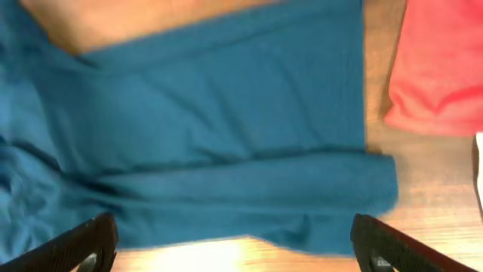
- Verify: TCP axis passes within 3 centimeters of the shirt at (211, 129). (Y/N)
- N
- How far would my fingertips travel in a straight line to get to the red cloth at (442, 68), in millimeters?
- 288 millimeters
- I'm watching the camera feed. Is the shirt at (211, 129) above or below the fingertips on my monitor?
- above
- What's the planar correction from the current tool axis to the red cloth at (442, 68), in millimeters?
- right: 213 millimeters / up: 29 millimeters
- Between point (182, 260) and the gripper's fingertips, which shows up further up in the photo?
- the gripper's fingertips
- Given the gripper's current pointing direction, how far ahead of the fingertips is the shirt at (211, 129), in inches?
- 9.3 inches
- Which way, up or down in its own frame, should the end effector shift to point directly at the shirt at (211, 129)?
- down
